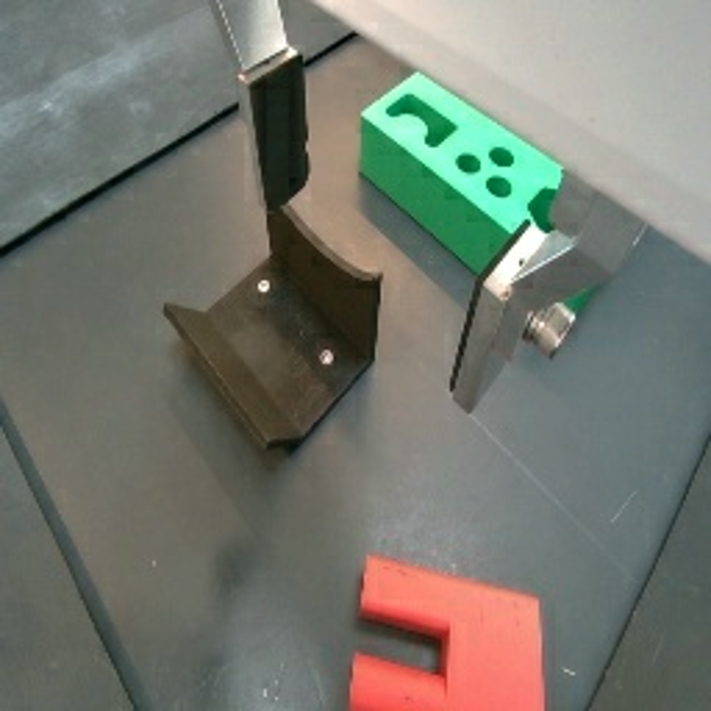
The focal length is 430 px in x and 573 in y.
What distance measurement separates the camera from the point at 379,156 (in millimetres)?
415

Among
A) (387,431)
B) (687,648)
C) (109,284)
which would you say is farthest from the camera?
(109,284)

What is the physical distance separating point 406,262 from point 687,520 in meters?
0.247

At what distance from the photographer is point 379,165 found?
0.420 metres

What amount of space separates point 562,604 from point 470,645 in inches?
2.91

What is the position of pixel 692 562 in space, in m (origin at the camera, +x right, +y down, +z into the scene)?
(0.208, 0.093, 0.258)

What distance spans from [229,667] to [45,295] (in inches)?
11.13

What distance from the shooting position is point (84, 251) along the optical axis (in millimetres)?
390

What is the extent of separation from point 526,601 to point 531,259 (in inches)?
7.61

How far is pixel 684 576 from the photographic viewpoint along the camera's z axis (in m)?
0.255

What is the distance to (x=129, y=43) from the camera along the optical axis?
0.429 metres

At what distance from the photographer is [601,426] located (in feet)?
1.055

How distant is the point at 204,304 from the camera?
0.366 m

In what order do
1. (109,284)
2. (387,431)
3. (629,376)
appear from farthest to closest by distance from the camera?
1. (109,284)
2. (629,376)
3. (387,431)

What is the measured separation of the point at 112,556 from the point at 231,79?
0.388 metres

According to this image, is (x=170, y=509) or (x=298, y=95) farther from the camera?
(x=170, y=509)

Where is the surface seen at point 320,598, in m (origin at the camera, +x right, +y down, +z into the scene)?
(-0.016, 0.112, 0.266)

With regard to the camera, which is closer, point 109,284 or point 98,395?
point 98,395

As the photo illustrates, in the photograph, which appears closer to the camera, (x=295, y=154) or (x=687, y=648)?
(x=295, y=154)

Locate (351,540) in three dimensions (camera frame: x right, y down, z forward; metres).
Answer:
(0.003, 0.090, 0.282)

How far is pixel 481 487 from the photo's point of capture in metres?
0.299

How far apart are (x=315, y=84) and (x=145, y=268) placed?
268mm

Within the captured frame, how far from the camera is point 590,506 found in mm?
295
